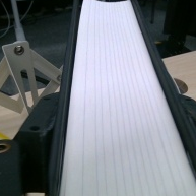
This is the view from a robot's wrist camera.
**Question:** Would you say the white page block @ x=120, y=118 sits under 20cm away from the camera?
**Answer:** yes

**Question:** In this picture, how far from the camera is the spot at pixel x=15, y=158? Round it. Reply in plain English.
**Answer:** The camera is 6cm from the spot at pixel x=15, y=158.

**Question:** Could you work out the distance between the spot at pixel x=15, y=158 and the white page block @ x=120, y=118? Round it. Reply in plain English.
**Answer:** It comes to 4cm.

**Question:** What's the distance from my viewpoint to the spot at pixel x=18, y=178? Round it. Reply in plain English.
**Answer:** Roughly 6cm.

